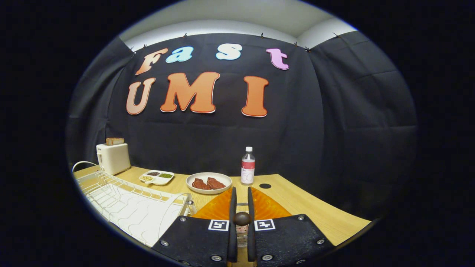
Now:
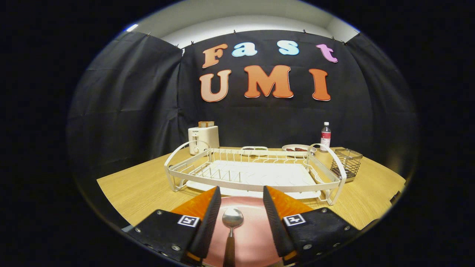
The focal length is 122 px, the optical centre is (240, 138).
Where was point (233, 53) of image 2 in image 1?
[168, 59]
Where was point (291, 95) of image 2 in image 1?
[212, 109]
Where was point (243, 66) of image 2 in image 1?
[169, 73]
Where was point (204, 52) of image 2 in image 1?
[145, 57]
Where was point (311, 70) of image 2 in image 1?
[246, 78]
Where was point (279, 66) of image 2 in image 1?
[207, 73]
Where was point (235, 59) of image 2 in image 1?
[166, 65]
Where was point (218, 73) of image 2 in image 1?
[144, 81]
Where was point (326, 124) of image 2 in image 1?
[249, 150]
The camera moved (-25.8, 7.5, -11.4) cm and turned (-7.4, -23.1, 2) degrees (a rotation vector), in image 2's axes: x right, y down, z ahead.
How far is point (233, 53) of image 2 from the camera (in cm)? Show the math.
In image 1: (168, 59)
Lens distortion: too large to triangulate
Depth ≈ 80.6 cm
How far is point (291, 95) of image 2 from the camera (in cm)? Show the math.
In image 1: (212, 109)
Lens distortion: too large to triangulate
Depth ≈ 75.6 cm
